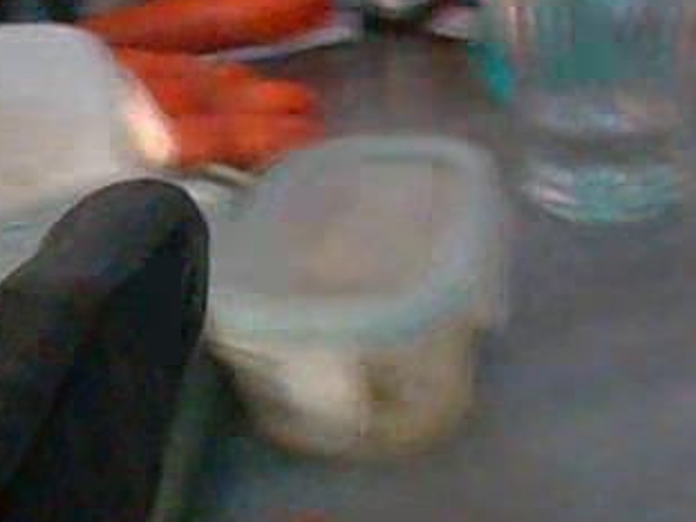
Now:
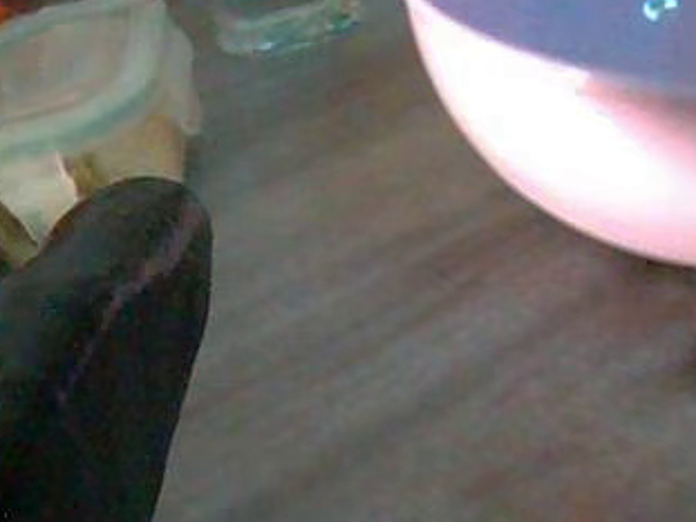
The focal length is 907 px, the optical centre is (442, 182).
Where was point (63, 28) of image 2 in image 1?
[379, 169]
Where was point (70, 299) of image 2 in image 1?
on the gripper
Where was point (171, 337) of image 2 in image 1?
on the gripper
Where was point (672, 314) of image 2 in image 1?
out of view
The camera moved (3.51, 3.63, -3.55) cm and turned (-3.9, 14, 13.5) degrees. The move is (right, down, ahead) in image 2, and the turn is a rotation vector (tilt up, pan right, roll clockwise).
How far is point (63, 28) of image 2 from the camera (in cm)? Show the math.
Same point in image 1: (379, 169)
Lens distortion: small
Without the rotation = (379, 169) rotated by (3.9, -14, -13.5) degrees = (140, 148)
Disparity in y = 148 - 28 = 120 px
Pixels from centre = 148 - 182 = -34 px
Depth = (focal length × move down - pixels from centre × move ahead) / disparity = (907 × 3.63 - (-34) × (-3.55)) / 120 = (3292.41 - 120.7) / 120 = 3171.71 / 120 = 26.4 cm
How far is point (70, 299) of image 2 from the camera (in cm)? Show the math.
Same point in image 1: it moves with the camera, so can't triangulate
Estimated depth ≈ 7.1 cm
